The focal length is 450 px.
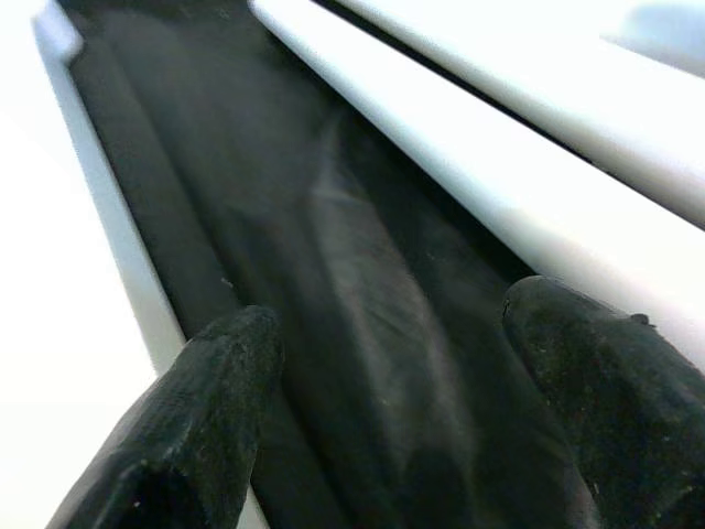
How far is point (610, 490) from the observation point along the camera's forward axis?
0.067m

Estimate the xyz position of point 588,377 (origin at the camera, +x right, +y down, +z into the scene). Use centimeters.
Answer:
(3.7, 1.8, 7.2)

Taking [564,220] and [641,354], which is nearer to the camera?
[641,354]

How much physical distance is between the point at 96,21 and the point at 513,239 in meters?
0.315

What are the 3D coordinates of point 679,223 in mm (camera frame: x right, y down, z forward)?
(79, -11, 110)

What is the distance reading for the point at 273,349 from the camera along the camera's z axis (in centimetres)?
9.4

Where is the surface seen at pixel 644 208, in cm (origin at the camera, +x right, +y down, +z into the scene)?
(7.2, -1.5, 11.3)

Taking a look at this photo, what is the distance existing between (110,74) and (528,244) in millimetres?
255

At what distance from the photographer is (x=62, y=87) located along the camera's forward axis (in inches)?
9.54

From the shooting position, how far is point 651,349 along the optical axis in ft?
0.217

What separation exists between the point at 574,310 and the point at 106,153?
0.222 meters

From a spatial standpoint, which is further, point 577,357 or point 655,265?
point 655,265

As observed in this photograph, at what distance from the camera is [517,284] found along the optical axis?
0.109 m

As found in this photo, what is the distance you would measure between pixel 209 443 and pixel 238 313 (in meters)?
0.034

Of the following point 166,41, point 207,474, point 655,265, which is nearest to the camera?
point 207,474

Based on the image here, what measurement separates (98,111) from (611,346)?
0.264 metres

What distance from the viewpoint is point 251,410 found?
7.8cm

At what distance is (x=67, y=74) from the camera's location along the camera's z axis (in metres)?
0.261

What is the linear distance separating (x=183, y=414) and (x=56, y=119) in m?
0.211

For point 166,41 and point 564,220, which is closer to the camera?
point 564,220

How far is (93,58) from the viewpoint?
269mm

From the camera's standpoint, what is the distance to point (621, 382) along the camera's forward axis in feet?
0.212

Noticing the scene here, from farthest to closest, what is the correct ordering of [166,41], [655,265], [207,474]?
1. [166,41]
2. [655,265]
3. [207,474]
